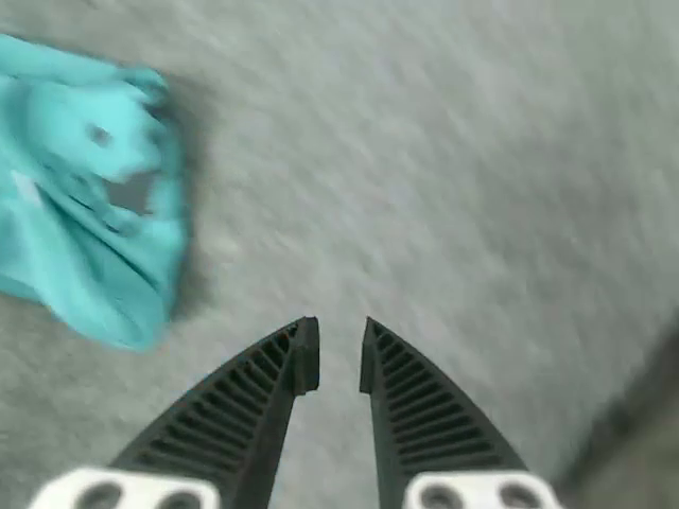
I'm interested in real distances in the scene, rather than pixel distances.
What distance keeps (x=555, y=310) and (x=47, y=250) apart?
0.27 m

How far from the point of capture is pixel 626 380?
27.5 cm

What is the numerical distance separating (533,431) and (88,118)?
11.40 inches

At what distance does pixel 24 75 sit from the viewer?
229 mm

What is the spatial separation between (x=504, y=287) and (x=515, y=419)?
7.7 cm

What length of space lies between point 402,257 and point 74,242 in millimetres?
169

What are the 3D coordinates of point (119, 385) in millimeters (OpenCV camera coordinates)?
(-126, 71, 262)

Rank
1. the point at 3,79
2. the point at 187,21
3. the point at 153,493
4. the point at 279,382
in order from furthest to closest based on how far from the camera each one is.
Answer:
the point at 187,21 > the point at 3,79 > the point at 279,382 > the point at 153,493

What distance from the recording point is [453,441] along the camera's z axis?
8.8 cm

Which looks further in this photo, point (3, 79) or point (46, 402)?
point (46, 402)

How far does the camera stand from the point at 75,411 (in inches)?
10.35

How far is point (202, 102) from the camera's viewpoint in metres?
0.25

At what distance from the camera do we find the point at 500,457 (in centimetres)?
8.2

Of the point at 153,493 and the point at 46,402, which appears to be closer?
the point at 153,493

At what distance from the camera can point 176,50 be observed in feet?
0.80

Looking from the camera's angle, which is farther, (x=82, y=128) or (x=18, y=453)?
(x=18, y=453)

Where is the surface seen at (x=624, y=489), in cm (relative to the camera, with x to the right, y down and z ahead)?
(15.1, 12.9, 26.3)

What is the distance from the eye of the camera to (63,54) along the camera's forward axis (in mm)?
236

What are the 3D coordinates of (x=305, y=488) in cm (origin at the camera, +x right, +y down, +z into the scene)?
(-2.6, 13.3, 27.4)

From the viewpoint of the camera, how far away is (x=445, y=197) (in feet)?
0.85

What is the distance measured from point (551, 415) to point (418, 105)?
19.0 centimetres

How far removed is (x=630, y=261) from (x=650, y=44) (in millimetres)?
117

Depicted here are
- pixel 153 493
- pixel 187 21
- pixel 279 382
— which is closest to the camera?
pixel 153 493
